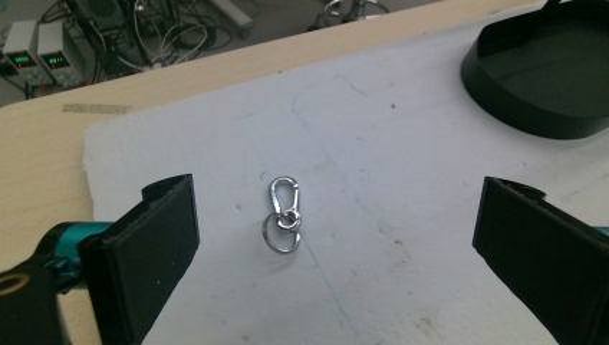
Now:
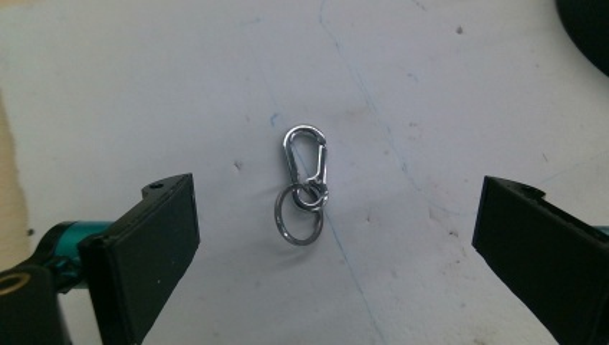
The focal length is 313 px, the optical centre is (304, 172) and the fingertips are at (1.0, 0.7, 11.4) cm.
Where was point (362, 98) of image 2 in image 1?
[325, 156]
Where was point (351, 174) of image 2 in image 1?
[318, 206]
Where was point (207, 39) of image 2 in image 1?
[217, 129]
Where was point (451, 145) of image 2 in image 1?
[392, 182]
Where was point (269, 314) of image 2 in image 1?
[261, 306]
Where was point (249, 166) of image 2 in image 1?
[246, 207]
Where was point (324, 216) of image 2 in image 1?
[300, 235]
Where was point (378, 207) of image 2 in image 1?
[339, 227]
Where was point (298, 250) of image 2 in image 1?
[282, 260]
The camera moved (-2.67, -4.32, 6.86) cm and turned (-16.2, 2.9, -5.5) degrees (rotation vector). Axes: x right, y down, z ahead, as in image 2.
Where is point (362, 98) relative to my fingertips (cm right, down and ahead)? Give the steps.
Same point in image 1: (325, 156)
Lens distortion: small
Without the rotation = (325, 156) rotated by (16.2, -2.9, 5.5) degrees = (316, 65)
Disparity in x = 316 - 362 = -46 px
Pixels from centre = 316 - 304 = 12 px
Depth = (focal length * move right - pixels from centre * move ahead) / disparity = (313 * (-2.67) - 12 * 6.86) / (-46) = (-835.71 - 82.32) / (-46) = -918.03 / (-46) = 20.0 cm
Right of the camera = (x - centre x) * depth / focal length = (362 - 304) * 20.0 / 313 = 3.7 cm
Down from the camera = (y - centre y) * depth / focal length = (98 - 172) * 20.0 / 313 = -4.7 cm
Offset = (right, down, depth) - fingertips = (3.7, -4.7, 20.0) - (1.0, 0.7, 11.4) = (2.7, -5.4, 8.6) cm
Between the fingers? no
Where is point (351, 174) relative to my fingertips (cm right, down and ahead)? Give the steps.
Same point in image 1: (318, 206)
Lens distortion: small
Without the rotation = (318, 206) rotated by (16.2, -2.9, 5.5) degrees = (303, 117)
Disparity in y = 117 - 174 = -57 px
Pixels from centre = 117 - 172 = -55 px
Depth = (focal length * move down - pixels from centre * move ahead) / disparity = (313 * (-4.32) - (-55) * 6.86) / (-57) = (-1352.16 - (-377.3)) / (-57) = -974.86 / (-57) = 17.1 cm
Right of the camera = (x - centre x) * depth / focal length = (351 - 304) * 17.1 / 313 = 2.6 cm
Down from the camera = (y - centre y) * depth / focal length = (174 - 172) * 17.1 / 313 = 0.1 cm
Offset = (right, down, depth) - fingertips = (2.6, 0.1, 17.1) - (1.0, 0.7, 11.4) = (1.6, -0.6, 5.7) cm
Between the fingers? no
